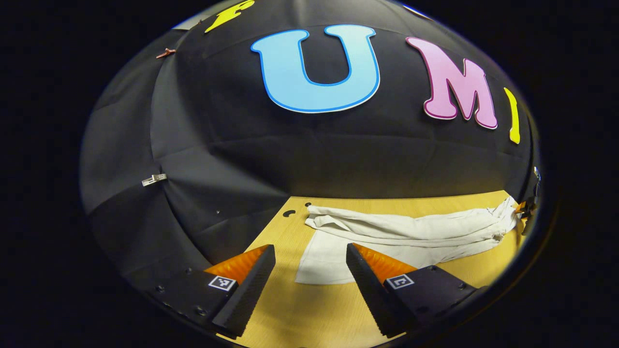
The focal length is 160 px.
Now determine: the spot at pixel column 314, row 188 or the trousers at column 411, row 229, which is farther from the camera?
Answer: That's the spot at pixel column 314, row 188.
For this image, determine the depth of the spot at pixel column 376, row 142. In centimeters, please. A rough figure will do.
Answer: Close to 37 cm.
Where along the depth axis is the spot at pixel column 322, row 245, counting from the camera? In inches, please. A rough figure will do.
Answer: 14 in or so.
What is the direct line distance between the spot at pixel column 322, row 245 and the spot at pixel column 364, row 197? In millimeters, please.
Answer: I'd say 264 mm.
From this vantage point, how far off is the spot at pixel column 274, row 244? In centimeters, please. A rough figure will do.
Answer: It's 37 cm away.
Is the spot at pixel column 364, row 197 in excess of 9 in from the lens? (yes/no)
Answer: yes
